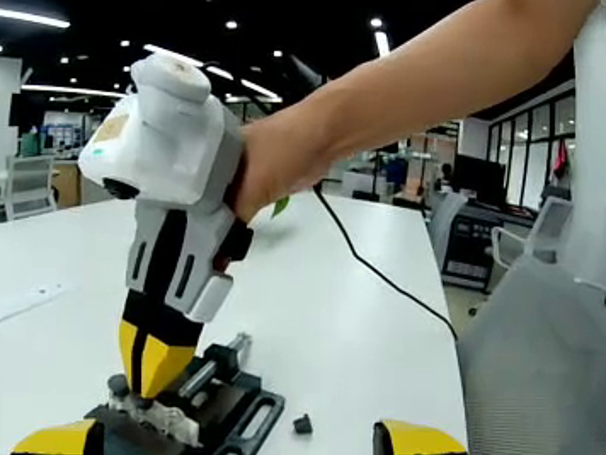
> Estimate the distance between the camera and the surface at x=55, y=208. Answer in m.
About 2.8 m
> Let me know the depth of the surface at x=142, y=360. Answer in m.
About 0.2 m
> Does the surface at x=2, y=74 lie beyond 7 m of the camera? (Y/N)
N
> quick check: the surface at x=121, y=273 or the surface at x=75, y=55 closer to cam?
The surface at x=121, y=273
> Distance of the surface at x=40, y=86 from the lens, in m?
About 4.8 m
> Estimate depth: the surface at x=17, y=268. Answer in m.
About 0.5 m
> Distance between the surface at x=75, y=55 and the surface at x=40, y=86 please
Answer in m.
About 0.9 m
